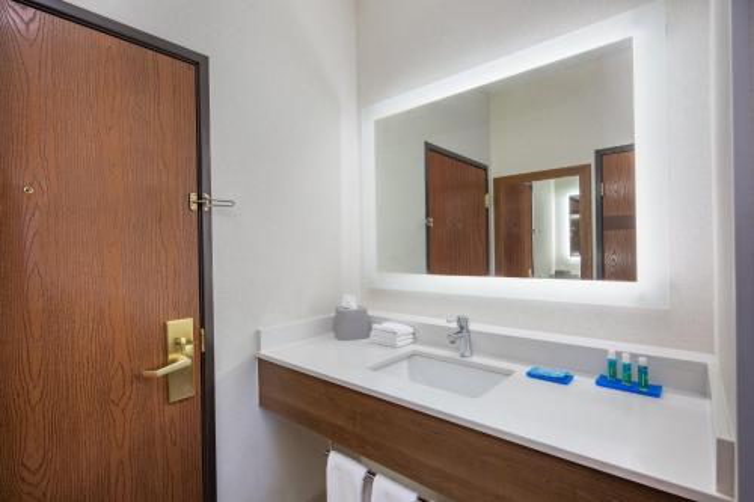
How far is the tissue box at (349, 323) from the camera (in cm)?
165.5
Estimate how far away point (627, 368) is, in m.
1.078
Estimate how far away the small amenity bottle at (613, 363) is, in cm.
110.9
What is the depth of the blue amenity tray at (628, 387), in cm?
106.2
